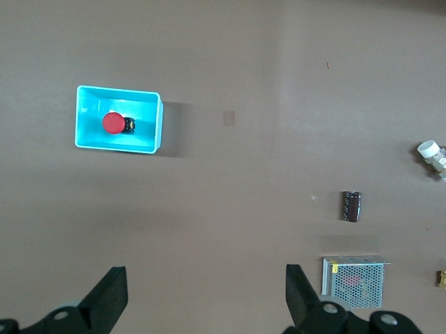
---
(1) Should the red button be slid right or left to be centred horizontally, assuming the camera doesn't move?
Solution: Right
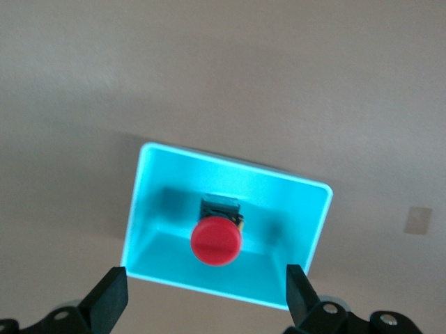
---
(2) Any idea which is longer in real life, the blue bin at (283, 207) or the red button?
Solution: The blue bin
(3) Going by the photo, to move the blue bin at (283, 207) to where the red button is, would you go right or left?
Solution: Left
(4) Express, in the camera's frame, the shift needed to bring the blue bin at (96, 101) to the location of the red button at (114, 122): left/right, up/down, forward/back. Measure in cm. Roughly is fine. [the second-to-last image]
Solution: Right by 6 cm, down by 5 cm, back by 6 cm
